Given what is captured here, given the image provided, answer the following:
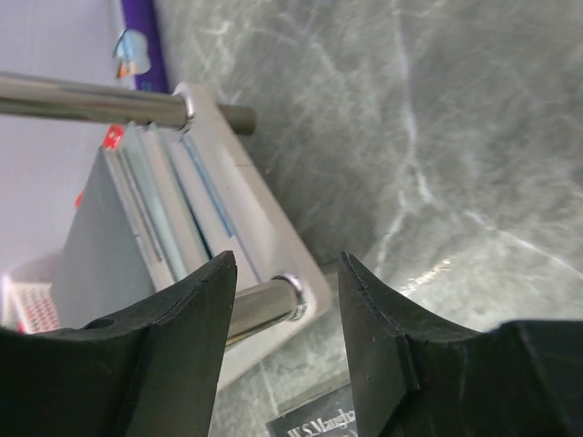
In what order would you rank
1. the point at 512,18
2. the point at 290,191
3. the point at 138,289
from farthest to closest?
the point at 290,191 > the point at 138,289 > the point at 512,18

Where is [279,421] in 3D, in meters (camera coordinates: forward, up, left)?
(0.309, -0.178, 0.017)

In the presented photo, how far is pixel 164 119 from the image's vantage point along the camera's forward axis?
0.254m

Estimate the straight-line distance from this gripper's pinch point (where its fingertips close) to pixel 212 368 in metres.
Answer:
0.052

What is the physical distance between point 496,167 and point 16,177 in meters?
0.614

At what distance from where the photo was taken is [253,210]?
0.228 metres

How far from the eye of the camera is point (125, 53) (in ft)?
1.244

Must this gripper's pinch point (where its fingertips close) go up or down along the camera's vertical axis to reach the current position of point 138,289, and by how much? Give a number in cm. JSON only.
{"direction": "down", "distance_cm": 2.6}

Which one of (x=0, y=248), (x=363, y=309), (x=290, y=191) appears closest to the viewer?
(x=363, y=309)

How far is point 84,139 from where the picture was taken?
1.753 feet

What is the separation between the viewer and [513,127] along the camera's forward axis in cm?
18.5

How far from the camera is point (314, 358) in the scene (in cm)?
29.6

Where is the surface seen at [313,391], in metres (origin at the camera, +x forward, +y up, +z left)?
(0.301, -0.148, -0.013)

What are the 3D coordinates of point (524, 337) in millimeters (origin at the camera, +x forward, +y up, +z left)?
(33, -11, -21)

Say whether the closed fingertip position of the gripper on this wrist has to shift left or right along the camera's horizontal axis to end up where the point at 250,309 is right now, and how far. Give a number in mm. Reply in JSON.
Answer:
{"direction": "left", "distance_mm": 19}

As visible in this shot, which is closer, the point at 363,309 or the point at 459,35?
the point at 363,309

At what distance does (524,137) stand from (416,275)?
100 millimetres

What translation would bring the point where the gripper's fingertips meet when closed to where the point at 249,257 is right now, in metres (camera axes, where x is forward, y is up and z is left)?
(0.085, -0.008, 0.027)

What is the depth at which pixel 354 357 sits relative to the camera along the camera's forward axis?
104mm

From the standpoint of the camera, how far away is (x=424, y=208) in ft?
0.725

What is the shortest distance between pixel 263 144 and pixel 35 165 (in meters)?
0.414

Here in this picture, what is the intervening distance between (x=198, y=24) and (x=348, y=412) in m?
0.371

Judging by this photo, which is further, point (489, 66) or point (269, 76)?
point (269, 76)

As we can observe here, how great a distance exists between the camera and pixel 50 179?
0.551 meters

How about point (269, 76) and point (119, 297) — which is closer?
point (119, 297)

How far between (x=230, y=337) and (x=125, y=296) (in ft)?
0.307

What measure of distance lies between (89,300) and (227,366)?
0.390 ft
